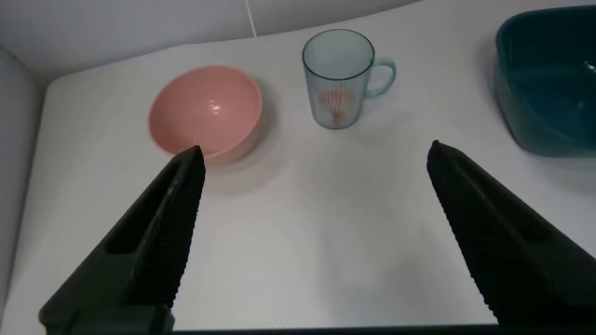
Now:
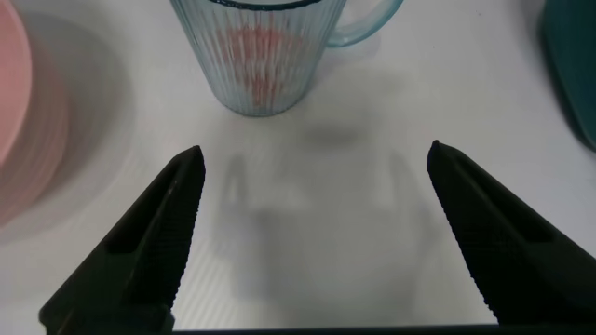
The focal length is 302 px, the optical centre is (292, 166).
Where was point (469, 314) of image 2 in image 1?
[440, 227]
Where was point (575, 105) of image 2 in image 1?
[511, 128]
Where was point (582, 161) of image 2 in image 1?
[522, 159]
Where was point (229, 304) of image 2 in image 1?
[316, 208]
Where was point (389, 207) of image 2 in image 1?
[398, 174]
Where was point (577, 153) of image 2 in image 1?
[518, 155]
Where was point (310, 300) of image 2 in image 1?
[354, 210]
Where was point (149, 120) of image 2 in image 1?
[286, 132]
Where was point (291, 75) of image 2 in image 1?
[348, 108]
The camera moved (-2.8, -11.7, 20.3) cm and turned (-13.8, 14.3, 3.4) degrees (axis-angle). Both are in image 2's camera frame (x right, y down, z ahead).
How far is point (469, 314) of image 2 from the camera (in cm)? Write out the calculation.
Match in image 1: (440, 227)
Lens distortion: small
With the camera's turn undone = (440, 227) rotated by (13.8, -14.3, -3.4) degrees = (354, 145)
Disparity in y = 145 - 314 = -169 px
Pixels from centre = 145 - 166 = -21 px
Depth = (focal length * move down - pixels from centre * move ahead) / disparity = (302 * (-11.7) - (-21) * 20.3) / (-169) = (-3533.4 - (-426.3)) / (-169) = -3107.1 / (-169) = 18.4 cm
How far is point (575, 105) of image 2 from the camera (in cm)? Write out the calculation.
Match in image 1: (511, 128)
Lens distortion: small
With the camera's turn undone = (511, 128) rotated by (13.8, -14.3, -3.4) degrees = (417, 50)
Disparity in x = 417 - 575 = -158 px
Pixels from centre = 417 - 292 = 125 px
Depth = (focal length * move right - pixels from centre * move ahead) / disparity = (302 * (-2.8) - 125 * 20.3) / (-158) = (-845.6 - 2537.5) / (-158) = -3383.1 / (-158) = 21.4 cm
